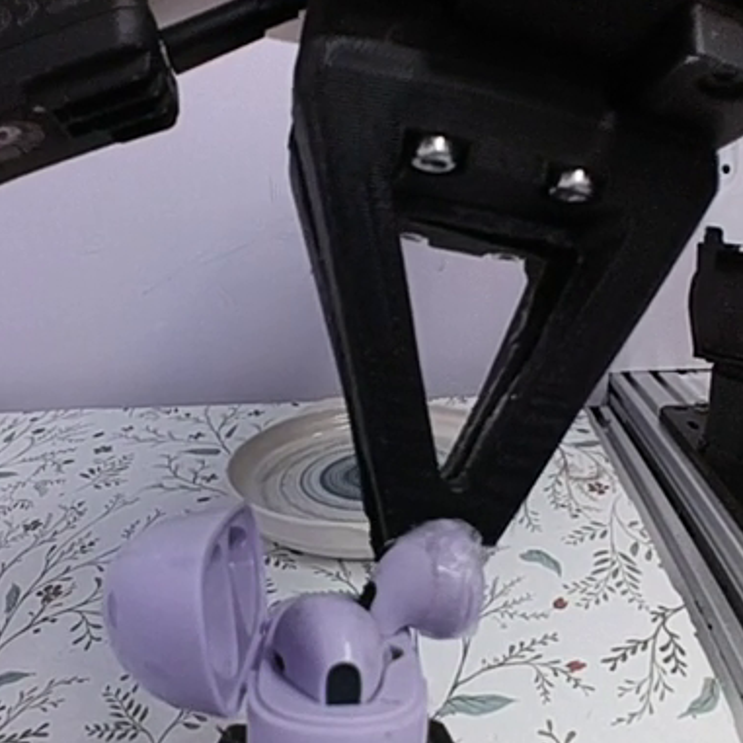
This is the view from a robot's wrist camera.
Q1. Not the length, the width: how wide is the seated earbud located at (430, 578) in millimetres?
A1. 14 mm.

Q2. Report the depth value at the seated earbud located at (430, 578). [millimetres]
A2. 84 mm.

